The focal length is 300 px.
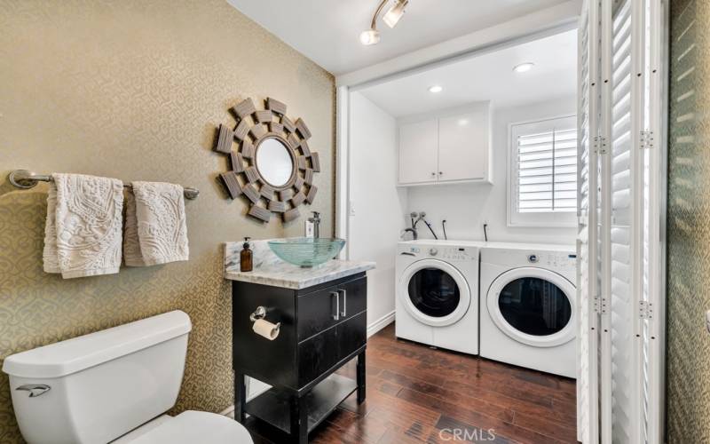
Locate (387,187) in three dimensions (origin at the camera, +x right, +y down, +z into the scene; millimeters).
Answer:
(333, -351, 3098)

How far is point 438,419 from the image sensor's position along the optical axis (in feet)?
5.55

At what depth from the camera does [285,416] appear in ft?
5.28

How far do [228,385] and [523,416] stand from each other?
1.67m

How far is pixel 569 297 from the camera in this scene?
2.07 m

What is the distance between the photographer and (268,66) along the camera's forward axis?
1.86 m

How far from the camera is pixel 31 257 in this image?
3.31ft

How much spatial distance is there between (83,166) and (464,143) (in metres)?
2.74

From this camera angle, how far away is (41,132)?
103 centimetres

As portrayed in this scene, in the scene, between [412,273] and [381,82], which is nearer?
[381,82]

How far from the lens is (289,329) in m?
1.40

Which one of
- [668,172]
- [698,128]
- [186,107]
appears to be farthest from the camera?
[186,107]

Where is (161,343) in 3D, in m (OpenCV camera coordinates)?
(-0.75, 0.47, 1.17)

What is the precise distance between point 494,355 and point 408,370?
27.7 inches

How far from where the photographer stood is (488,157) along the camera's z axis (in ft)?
9.04

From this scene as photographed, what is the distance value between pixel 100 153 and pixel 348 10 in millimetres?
1381

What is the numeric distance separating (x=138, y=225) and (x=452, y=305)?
224 cm

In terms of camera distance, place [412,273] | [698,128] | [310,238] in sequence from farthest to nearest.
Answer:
[412,273] > [310,238] > [698,128]

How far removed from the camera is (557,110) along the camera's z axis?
2693mm

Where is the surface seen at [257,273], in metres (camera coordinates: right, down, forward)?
(-0.51, 0.27, 1.58)

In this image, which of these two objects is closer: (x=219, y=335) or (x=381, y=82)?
(x=219, y=335)

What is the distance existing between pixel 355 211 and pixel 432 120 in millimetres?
1285
